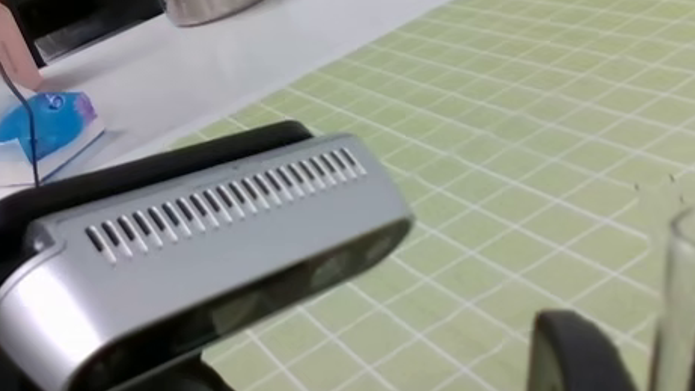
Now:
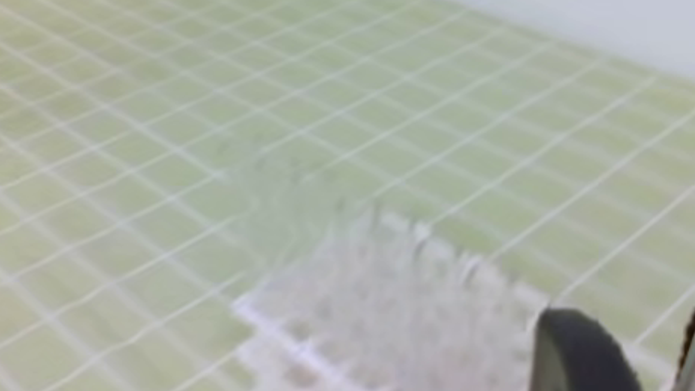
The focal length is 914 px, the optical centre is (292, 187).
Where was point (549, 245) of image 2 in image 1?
out of view
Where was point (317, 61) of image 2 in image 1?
[693, 93]
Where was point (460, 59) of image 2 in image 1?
out of view
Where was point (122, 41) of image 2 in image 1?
[483, 103]
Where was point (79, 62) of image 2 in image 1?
[445, 129]
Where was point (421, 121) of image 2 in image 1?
out of view
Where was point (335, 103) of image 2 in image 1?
out of view
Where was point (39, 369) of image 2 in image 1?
out of view
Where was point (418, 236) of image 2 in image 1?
out of view
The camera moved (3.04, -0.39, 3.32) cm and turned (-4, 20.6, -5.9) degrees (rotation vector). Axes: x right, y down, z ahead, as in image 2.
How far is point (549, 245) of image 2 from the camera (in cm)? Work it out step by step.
In image 1: out of view, so can't triangulate
Depth by eye ≈ 57.1 cm
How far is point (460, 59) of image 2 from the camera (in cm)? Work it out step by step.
In image 1: out of view, so can't triangulate
Depth by eye ≈ 79.5 cm
